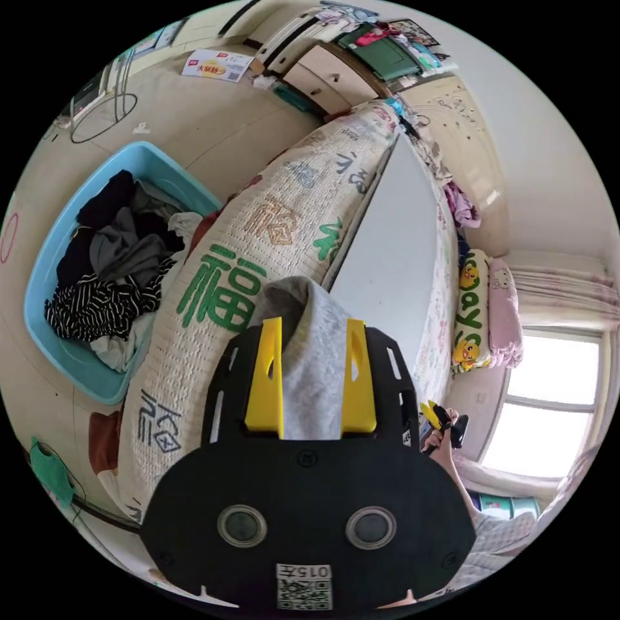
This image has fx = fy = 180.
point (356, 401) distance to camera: 6.9 centimeters
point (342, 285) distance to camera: 28.0 centimeters
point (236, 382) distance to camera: 7.5 centimeters
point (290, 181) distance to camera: 24.3 centimeters
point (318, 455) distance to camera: 4.7 centimeters
